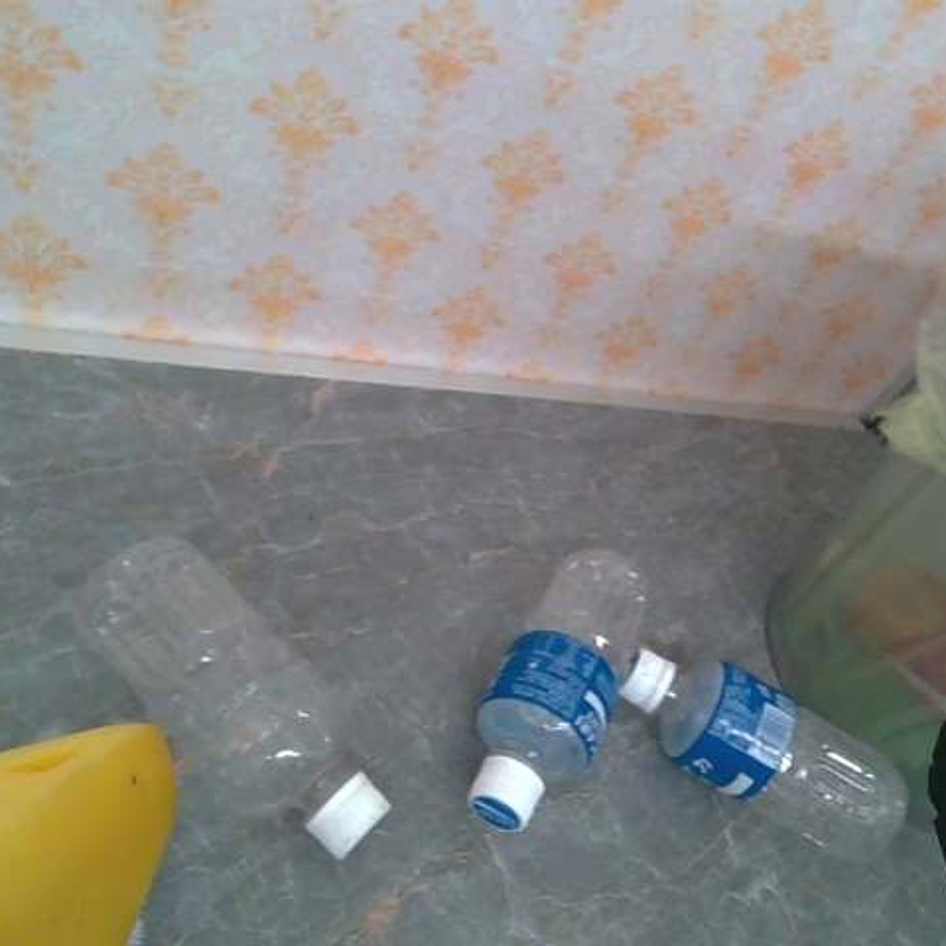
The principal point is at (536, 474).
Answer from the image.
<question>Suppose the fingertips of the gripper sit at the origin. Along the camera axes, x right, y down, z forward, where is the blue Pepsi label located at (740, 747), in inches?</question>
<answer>[4.1, 4.2, 12.2]</answer>
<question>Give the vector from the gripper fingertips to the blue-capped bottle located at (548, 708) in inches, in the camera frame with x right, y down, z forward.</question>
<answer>[0.2, 3.0, 10.8]</answer>
